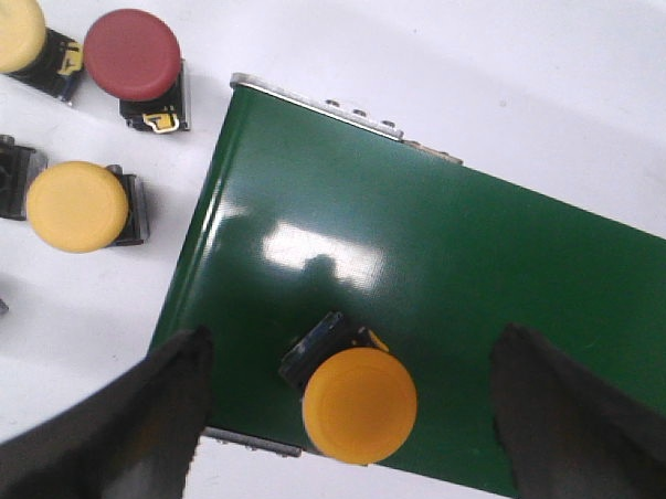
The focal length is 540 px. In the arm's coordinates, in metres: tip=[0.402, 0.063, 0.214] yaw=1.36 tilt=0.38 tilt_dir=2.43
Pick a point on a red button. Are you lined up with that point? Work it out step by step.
Red button: pixel (130, 49)
Going straight down, the gripper lands at: (288, 306)
Error right in the image ≈ -0.070 m
Error up in the image ≈ 0.106 m
Image right, in the arm's axes = (cos(yaw), sin(yaw)) = (cos(1.36), sin(1.36)) = (0.209, 0.978)
Image up, in the arm's axes = (-sin(yaw), cos(yaw)) = (-0.978, 0.209)
Move = error right × image right + error up × image up = -0.070 × (0.209, 0.978) + 0.106 × (-0.978, 0.209) = (-0.118, -0.046) m
New position = tip + move = (0.402, 0.063) + (-0.118, -0.046) = (0.284, 0.017) m
Distance to move = √((-0.118)² + (-0.046)²) = 0.127 m
Lined up (within 0.02 m)? 0.127 ≥ 0.02, so no
